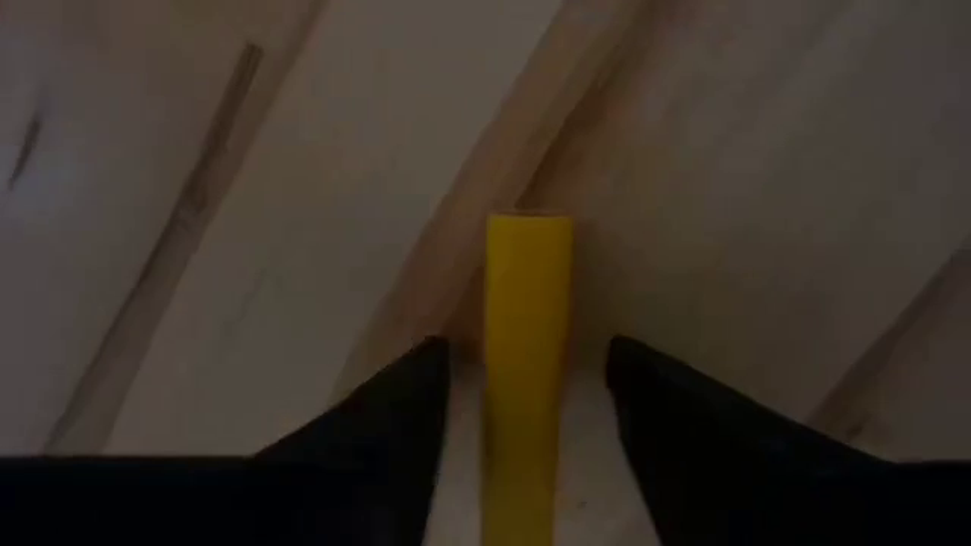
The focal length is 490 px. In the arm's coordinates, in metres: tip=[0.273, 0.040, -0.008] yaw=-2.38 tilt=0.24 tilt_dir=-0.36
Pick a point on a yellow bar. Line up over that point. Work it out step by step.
Yellow bar: at (528, 357)
Where the gripper would land: (534, 363)
Offset right in the image ≈ 0.000 m
Offset up in the image ≈ 0.008 m
Image right, in the arm's axes = (cos(yaw), sin(yaw)) = (cos(-2.38), sin(-2.38)) = (-0.724, -0.690)
Image up, in the arm's axes = (-sin(yaw), cos(yaw)) = (0.690, -0.724)
Move = offset right × image right + offset up × image up = 0.000 × (-0.724, -0.690) + 0.008 × (0.690, -0.724) = (0.006, -0.006) m
New position = tip + move = (0.273, 0.040) + (0.006, -0.006) = (0.279, 0.034) m
Length of the move = √(0.006² + (-0.006)²) = 0.008 m
Lined up already (within 0.02 m)? 0.008 < 0.02, so yes
